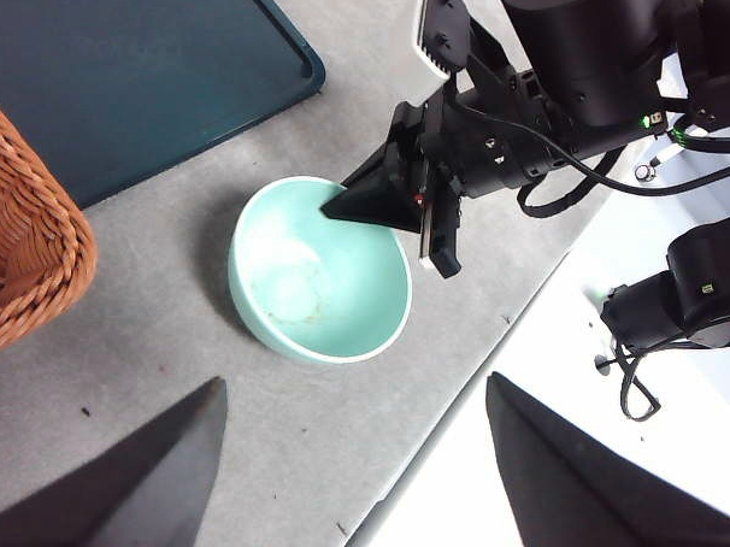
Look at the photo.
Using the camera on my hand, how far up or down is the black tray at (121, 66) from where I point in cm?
up by 6.2 centimeters

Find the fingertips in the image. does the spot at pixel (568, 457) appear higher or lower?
lower

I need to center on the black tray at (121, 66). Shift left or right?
left

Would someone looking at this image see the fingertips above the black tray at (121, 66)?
no

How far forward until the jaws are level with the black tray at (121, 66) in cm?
~29.1 centimeters

